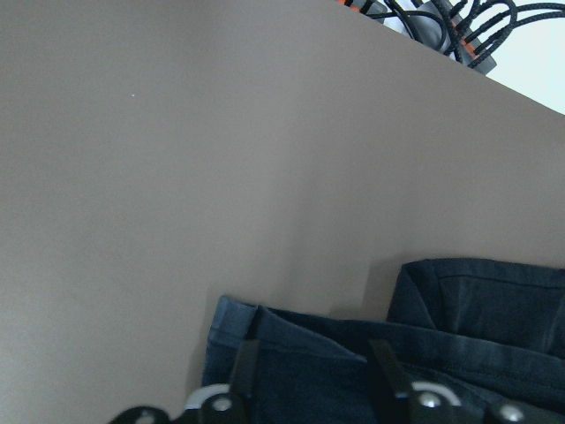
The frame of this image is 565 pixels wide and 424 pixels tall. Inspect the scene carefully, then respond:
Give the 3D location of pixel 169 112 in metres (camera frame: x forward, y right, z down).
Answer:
(0.244, -0.067, -0.060)

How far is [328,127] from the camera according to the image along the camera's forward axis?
0.28m

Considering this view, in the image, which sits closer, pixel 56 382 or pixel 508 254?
pixel 56 382

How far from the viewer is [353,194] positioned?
269mm

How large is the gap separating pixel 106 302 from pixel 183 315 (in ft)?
0.12

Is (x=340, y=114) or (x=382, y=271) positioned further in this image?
(x=340, y=114)

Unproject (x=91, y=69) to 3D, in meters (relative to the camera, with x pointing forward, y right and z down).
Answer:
(0.235, -0.110, -0.083)

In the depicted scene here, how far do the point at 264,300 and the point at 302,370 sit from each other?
4.3 cm

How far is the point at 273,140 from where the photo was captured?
0.856ft

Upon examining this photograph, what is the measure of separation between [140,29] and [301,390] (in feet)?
0.76

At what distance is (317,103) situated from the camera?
0.28 meters

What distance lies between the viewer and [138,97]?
0.786 ft

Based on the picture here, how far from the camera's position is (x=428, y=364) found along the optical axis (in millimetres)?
247

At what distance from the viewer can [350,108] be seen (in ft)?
0.94

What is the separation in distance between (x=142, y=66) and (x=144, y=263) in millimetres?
118

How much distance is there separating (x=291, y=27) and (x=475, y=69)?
218 mm

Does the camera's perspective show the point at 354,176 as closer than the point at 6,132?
No

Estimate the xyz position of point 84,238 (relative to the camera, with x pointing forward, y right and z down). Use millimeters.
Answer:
(210, -102, 12)

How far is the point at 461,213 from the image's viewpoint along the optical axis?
293 millimetres

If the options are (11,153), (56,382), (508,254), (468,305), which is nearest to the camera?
(56,382)

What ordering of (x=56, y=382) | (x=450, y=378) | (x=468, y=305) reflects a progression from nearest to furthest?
(x=56, y=382) → (x=450, y=378) → (x=468, y=305)

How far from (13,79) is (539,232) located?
0.36 meters

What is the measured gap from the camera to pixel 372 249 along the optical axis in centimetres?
26.2
